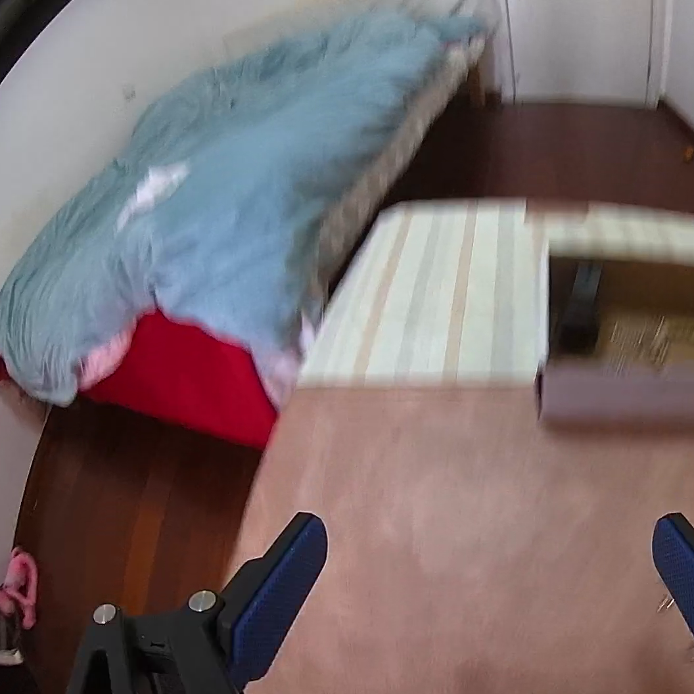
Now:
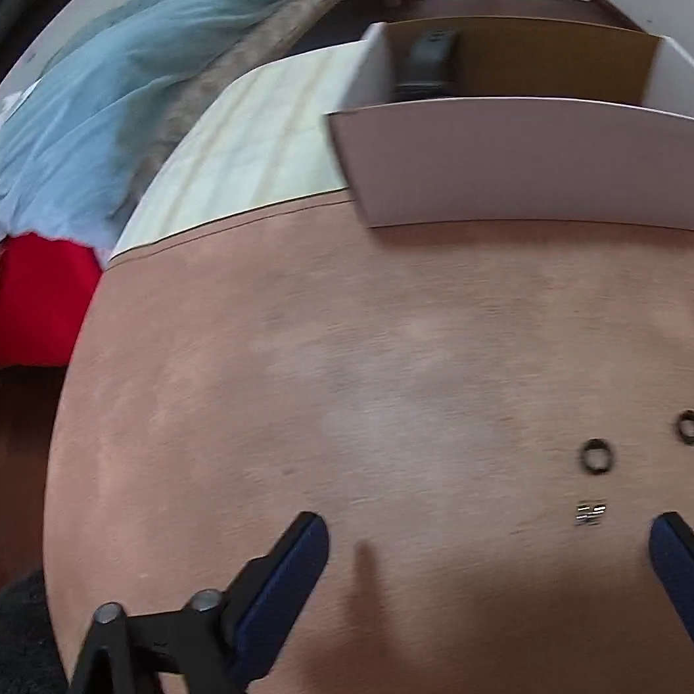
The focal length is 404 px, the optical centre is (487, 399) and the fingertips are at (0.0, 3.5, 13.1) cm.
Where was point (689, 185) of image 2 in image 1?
out of view
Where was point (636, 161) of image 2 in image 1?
out of view
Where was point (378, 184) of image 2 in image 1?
[558, 405]
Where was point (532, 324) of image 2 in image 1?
[639, 500]
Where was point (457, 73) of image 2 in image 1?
[599, 301]
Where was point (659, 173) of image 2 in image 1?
out of view
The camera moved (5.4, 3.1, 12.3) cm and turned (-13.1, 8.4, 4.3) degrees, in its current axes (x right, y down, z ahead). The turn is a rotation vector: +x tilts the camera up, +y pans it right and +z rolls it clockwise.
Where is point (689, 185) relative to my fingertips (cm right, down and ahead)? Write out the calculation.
Same point in image 1: out of view, so can't triangulate
Depth ≈ 15.4 cm
Right of the camera ≈ 9.5 cm
Down from the camera ≈ -10.1 cm
From the fingertips = (right, down, depth) − fingertips = (9.5, -10.1, 15.4) − (0.0, 3.5, 13.1) = (9.5, -13.6, 2.3) cm
Between the fingers? no
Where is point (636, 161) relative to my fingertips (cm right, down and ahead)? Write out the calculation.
Same point in image 1: out of view, so can't triangulate
Depth ≈ 14.4 cm
Right of the camera ≈ 6.5 cm
Down from the camera ≈ -10.3 cm
From the fingertips = (right, down, depth) − fingertips = (6.5, -10.3, 14.4) − (0.0, 3.5, 13.1) = (6.5, -13.8, 1.3) cm
Between the fingers? no
